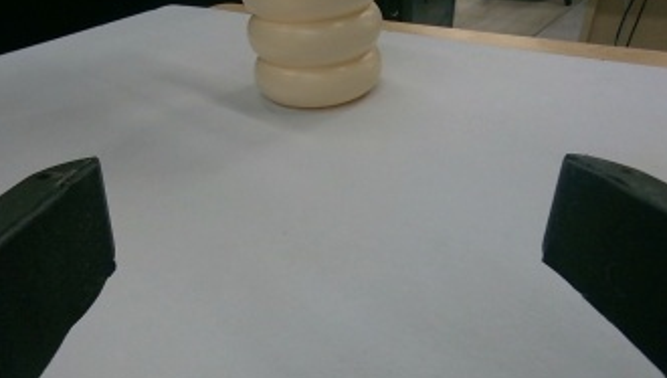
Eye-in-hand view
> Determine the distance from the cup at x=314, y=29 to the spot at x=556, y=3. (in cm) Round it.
My estimate is 330 cm.
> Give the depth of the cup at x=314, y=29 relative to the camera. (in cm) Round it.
30 cm.
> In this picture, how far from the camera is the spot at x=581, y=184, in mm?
Around 85 mm.
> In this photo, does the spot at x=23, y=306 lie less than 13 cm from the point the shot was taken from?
Yes.
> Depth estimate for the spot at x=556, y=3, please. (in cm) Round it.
Somewhere near 301 cm.
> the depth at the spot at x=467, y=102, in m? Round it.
Somewhere near 0.33 m.
